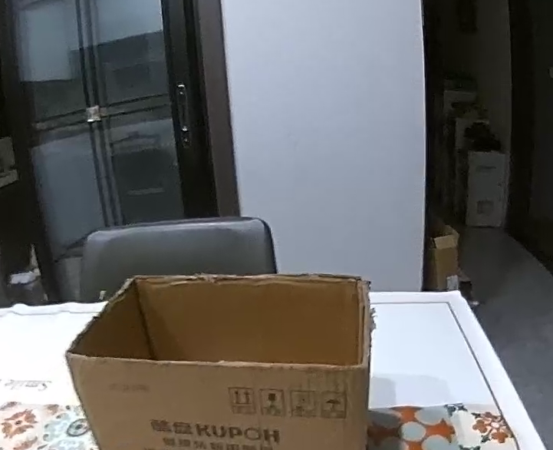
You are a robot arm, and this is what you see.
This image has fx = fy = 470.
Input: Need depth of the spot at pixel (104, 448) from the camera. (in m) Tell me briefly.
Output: About 0.36 m from the camera.
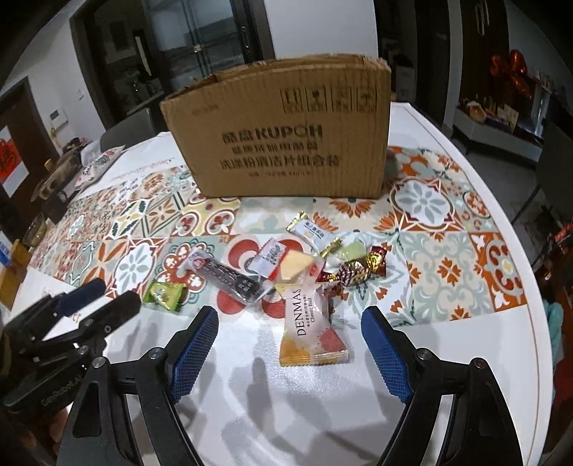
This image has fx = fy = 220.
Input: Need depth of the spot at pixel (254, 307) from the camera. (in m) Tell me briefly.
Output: About 0.18 m from the camera.
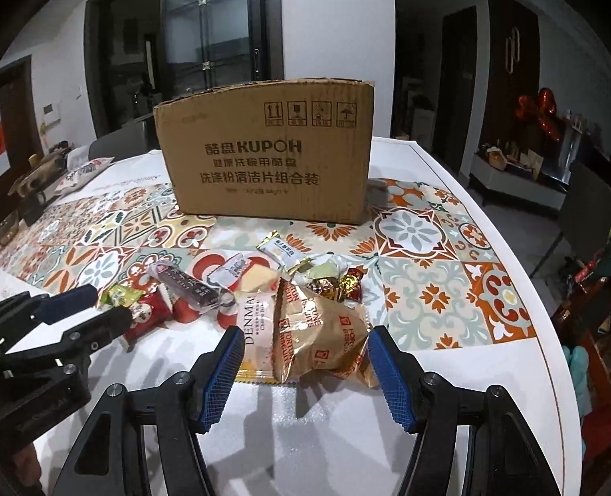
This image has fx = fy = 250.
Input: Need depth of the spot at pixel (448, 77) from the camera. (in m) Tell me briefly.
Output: About 2.14 m from the camera.
